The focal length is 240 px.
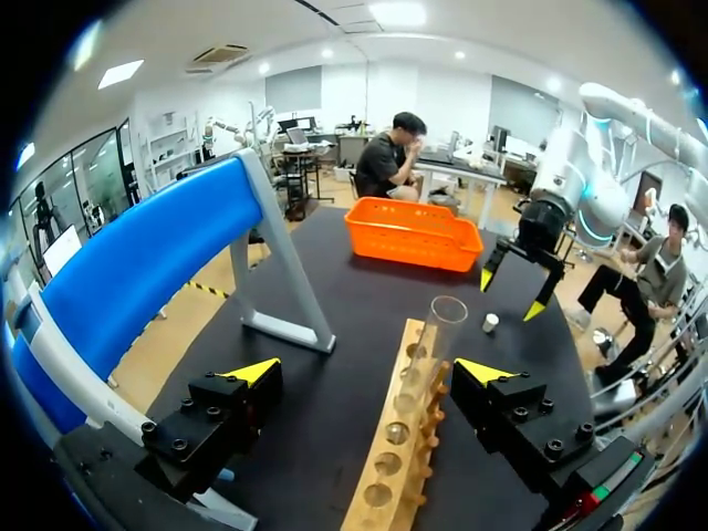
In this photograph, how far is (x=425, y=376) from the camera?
145mm

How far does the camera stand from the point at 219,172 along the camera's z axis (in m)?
0.16

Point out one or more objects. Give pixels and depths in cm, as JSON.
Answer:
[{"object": "stopper", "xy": [489, 321], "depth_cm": 34.4}, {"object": "test tube", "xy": [434, 344], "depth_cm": 12.2}, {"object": "rack", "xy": [398, 466], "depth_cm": 14.3}]

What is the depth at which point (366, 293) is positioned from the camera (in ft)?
1.41

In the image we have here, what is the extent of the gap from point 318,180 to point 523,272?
274.0cm

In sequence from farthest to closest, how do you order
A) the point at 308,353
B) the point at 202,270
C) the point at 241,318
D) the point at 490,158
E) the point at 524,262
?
the point at 490,158
the point at 202,270
the point at 524,262
the point at 241,318
the point at 308,353

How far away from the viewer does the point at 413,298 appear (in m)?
0.42

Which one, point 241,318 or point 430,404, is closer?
point 430,404

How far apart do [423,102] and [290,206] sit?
12.185 feet

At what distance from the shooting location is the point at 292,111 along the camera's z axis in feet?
14.80

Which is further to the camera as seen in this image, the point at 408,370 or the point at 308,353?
the point at 308,353

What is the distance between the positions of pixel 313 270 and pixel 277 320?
0.15 metres

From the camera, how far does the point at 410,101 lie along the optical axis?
379.3cm

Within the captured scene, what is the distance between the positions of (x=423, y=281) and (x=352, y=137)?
369.0 centimetres

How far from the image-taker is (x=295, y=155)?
191.7 cm

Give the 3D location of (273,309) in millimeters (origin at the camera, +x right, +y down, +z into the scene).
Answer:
(-162, 57, 391)

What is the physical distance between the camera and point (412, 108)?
3.90 m

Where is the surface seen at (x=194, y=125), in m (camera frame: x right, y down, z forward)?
(-3.336, -2.952, 2.918)
